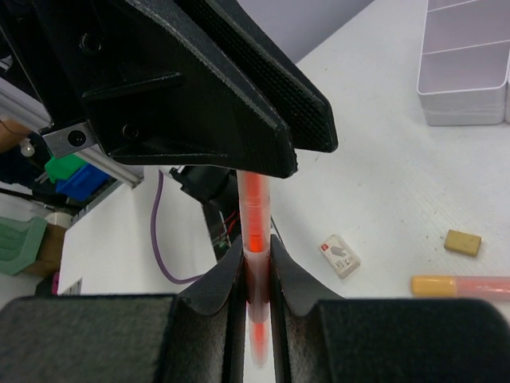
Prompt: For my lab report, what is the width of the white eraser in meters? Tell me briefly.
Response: About 0.033 m across.

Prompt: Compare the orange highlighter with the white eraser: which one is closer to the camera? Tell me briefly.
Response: Looks like the orange highlighter.

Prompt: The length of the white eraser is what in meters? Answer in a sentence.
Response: It's 0.054 m long.

